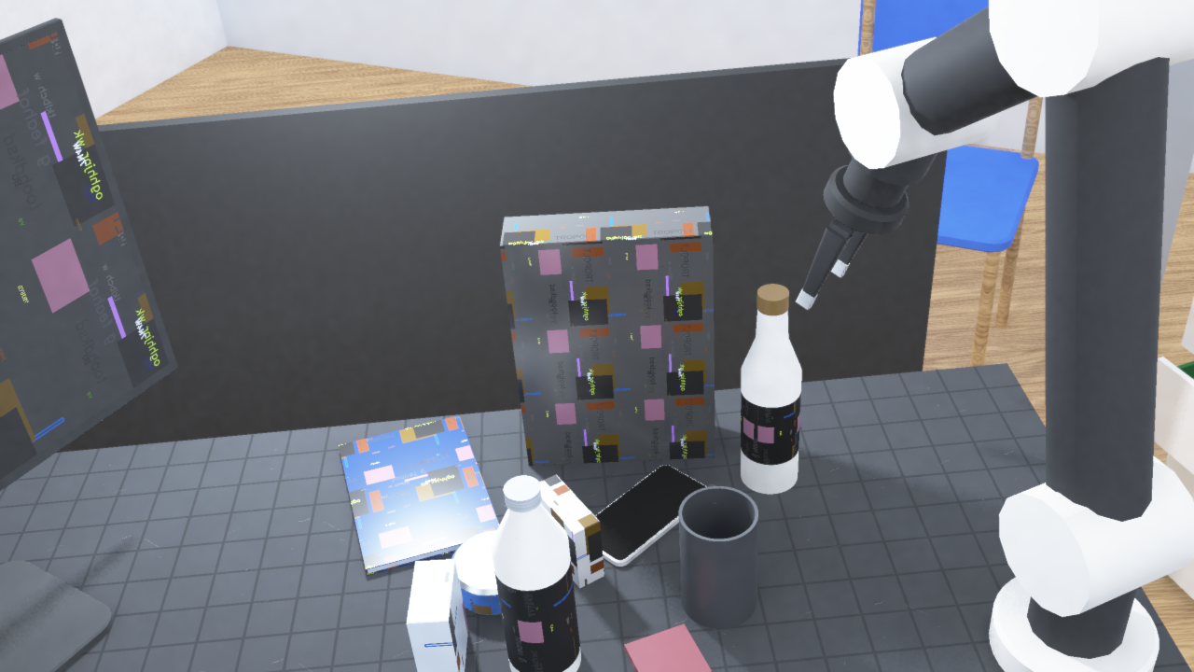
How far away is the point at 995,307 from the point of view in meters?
2.99

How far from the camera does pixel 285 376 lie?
5.577 feet

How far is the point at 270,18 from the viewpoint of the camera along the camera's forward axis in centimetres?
472.7

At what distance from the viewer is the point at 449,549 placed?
46.94 inches

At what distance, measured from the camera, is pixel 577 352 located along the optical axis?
120.6 centimetres

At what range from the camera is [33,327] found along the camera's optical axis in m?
1.07

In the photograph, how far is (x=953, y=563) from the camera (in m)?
1.14

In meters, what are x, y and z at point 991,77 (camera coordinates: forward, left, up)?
(0.892, -0.297, 0.195)

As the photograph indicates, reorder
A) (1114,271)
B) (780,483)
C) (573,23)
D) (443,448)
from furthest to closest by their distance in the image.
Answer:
(573,23), (443,448), (780,483), (1114,271)

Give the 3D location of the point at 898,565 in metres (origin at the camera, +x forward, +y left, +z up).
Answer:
(1.140, -0.291, -0.221)

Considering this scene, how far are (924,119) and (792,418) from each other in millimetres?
326

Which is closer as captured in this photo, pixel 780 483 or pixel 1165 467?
pixel 1165 467

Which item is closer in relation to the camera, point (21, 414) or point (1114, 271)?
point (1114, 271)

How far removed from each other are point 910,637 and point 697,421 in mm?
315

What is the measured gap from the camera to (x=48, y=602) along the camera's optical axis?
116.0cm

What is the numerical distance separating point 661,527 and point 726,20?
2.97m

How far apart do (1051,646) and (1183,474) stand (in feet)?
4.24
